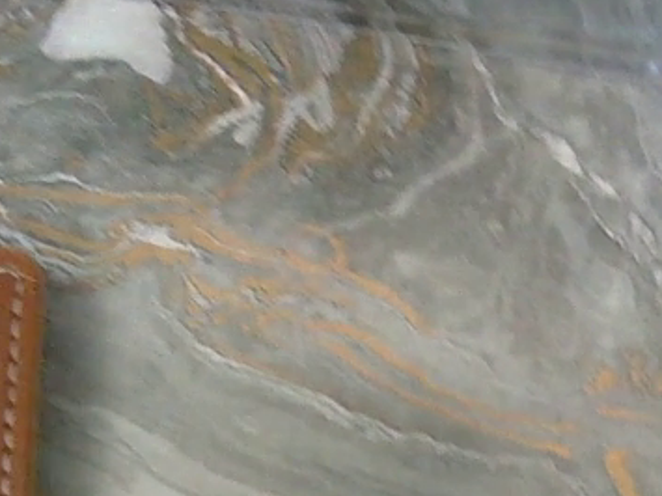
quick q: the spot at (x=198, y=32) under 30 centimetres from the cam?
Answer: Yes
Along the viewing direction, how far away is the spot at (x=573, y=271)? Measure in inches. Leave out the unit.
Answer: 4.4
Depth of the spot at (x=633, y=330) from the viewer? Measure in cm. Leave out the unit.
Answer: 10.9
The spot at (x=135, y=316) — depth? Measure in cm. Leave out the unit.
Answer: 11.4
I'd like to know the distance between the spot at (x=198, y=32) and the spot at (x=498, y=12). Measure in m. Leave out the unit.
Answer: 0.050
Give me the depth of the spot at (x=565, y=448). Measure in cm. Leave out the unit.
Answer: 10.5
